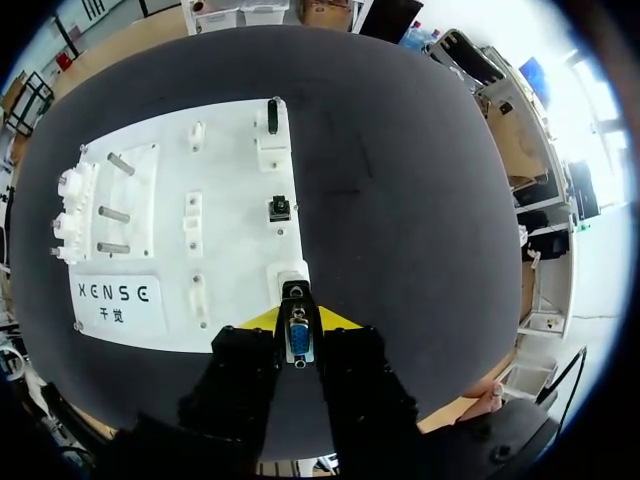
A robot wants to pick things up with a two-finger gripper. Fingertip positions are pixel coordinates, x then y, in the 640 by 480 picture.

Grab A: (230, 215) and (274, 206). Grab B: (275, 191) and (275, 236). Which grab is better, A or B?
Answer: B

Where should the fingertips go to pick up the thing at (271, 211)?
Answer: [[255, 218], [299, 208]]

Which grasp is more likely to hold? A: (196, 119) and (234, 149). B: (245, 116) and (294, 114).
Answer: B

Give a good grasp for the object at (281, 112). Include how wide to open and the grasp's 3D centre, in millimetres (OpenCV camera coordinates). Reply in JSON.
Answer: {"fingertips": [[249, 112], [297, 142]], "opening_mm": 56, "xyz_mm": [-32, -95, 168]}

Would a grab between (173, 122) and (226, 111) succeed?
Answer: No

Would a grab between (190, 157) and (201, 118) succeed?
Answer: Yes

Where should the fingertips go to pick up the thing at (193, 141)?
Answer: [[182, 137], [213, 136]]

